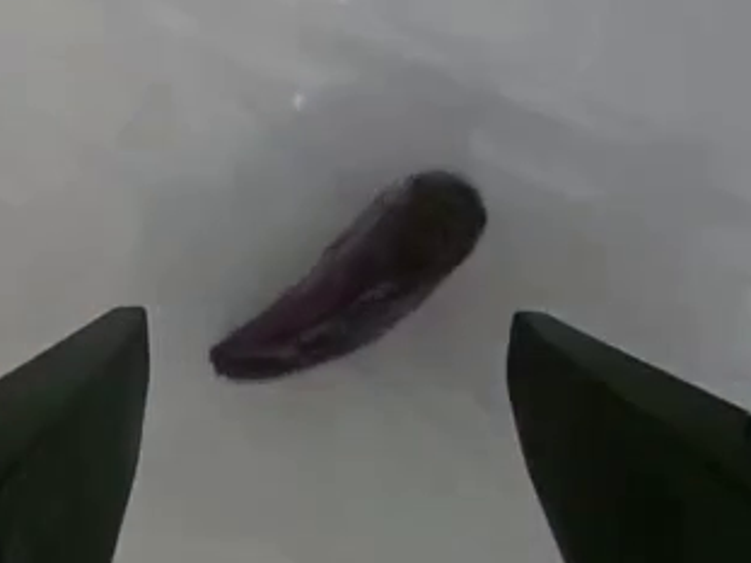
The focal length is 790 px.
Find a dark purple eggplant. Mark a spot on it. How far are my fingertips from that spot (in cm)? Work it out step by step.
Where the fingertips would meet: pixel (337, 338), depth ≈ 10.9 cm
Dark purple eggplant: pixel (406, 242), depth ≈ 13.7 cm
Forward = object depth − fingertip depth = 13.7 − 10.9 = 2.8 cm
Right of the fingertips ≈ 1.5 cm
Down from the fingertips ≈ -1.2 cm
Total distance = √(forward² + right² + down²) = √(2.8² + 1.5² + (-1.2)²) = 3.4 cm
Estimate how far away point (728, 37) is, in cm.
14.5
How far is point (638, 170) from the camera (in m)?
0.148
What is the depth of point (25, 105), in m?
0.166
